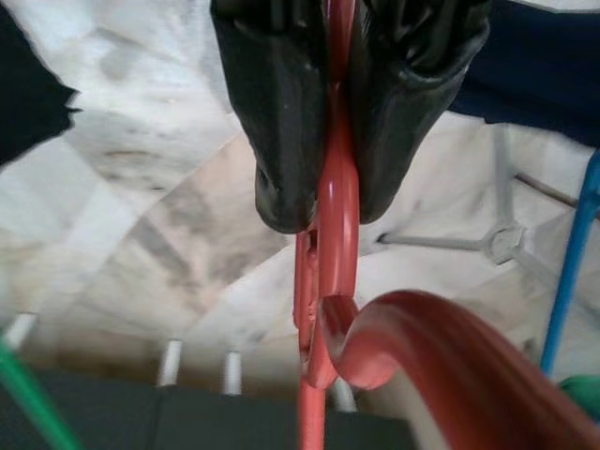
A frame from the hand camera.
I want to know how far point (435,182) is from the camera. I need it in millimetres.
It's 908 mm away.
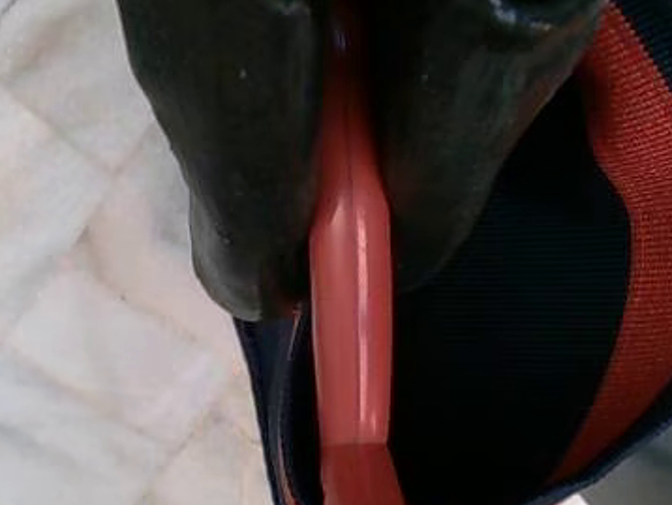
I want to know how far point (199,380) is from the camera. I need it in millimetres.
It's 888 mm away.
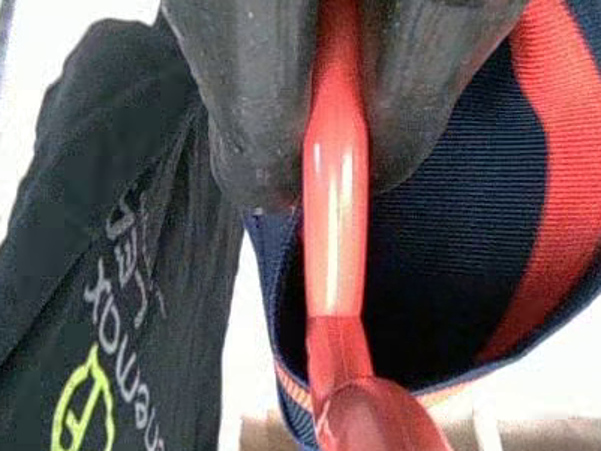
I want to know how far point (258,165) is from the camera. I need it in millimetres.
It's 75 mm away.
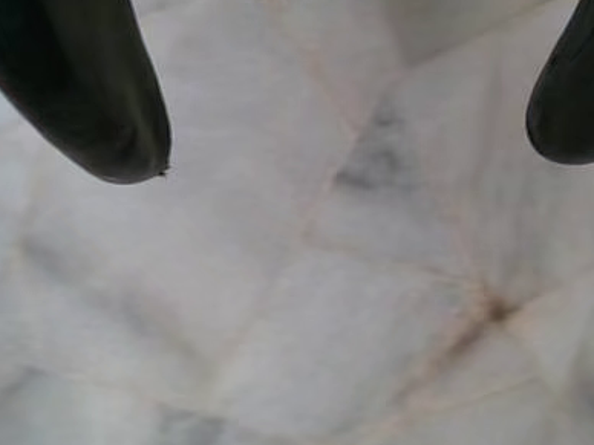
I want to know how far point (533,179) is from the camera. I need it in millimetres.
It's 684 mm away.
